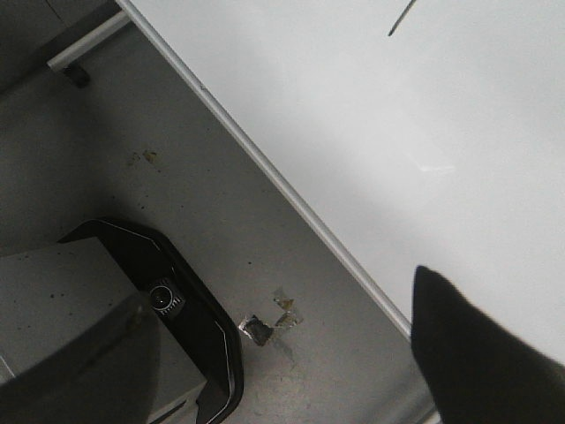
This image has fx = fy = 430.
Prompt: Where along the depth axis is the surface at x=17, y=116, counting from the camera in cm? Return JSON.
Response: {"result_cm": 117.6}

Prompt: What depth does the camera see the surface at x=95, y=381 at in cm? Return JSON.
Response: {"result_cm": 7.9}

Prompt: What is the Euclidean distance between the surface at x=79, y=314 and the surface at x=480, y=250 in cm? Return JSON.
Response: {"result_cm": 60.2}

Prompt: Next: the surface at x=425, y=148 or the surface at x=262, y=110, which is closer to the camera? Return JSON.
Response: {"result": "surface at x=425, y=148"}

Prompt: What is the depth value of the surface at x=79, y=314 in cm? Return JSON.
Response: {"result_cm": 68.5}

